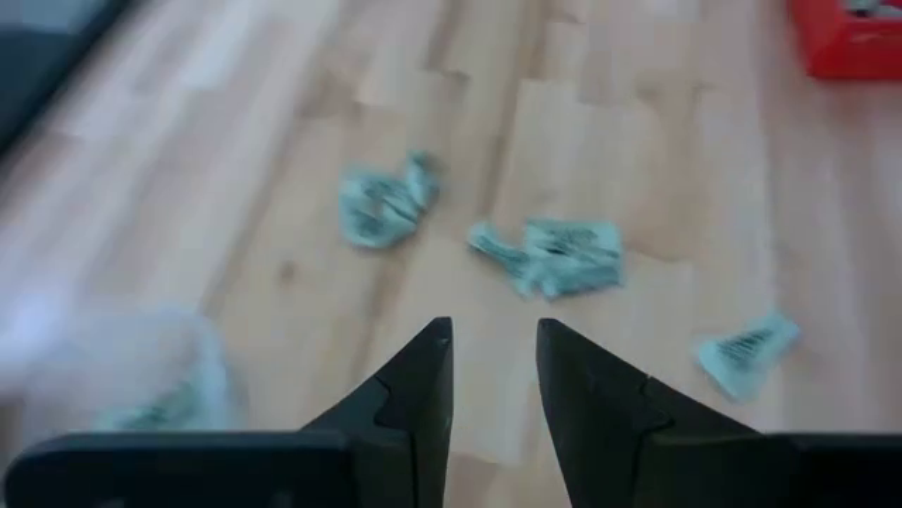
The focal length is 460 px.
Relative to the gripper's current aim, how far over and up or down is the red bin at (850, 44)? A rough figure will do.
Answer: To face the red bin head-on, the hand should translate 26 cm right and 9 cm up.
What's the remaining forward stroke to the red bin? A rough figure will do.
Answer: In the gripper's forward direction, the gap from the tips to the red bin measures 24 cm.
